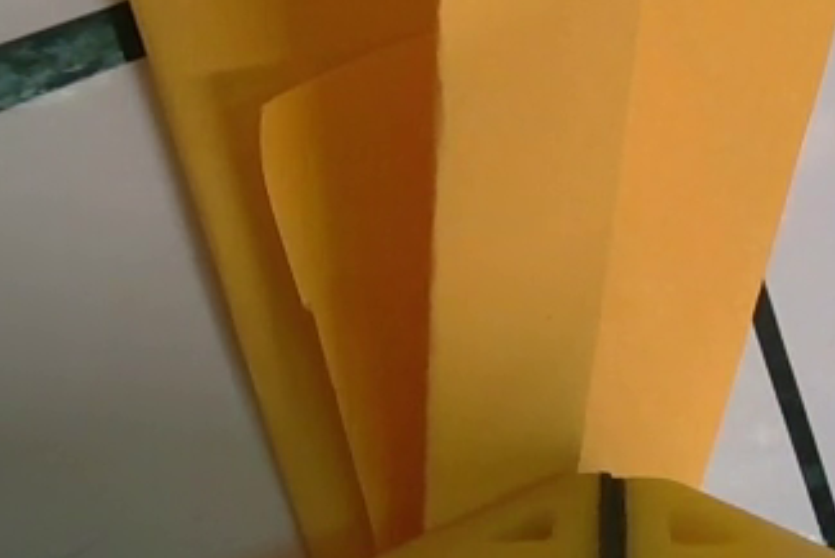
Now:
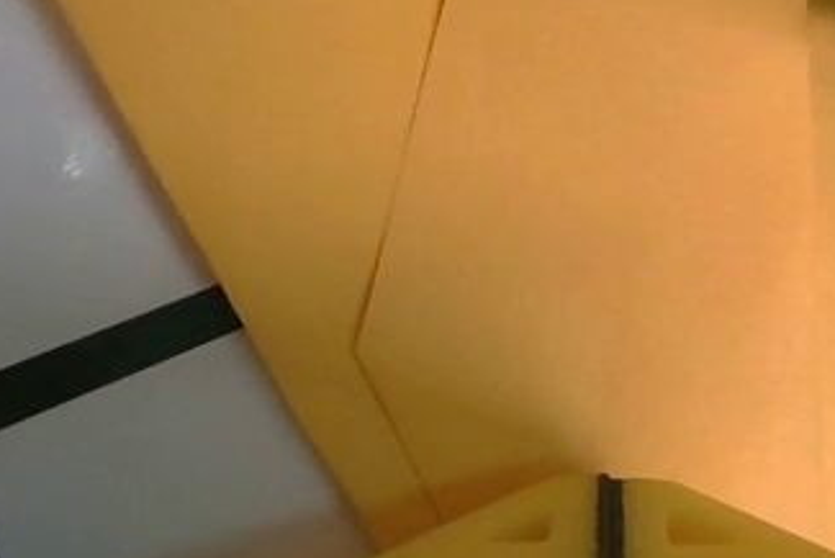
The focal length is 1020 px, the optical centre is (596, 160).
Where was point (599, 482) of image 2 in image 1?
on the gripper
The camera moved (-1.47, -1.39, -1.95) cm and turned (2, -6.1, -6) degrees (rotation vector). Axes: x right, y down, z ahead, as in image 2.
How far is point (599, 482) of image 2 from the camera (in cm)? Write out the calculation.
Same point in image 1: it moves with the camera, so can't triangulate
Depth by eye ≈ 9.0 cm
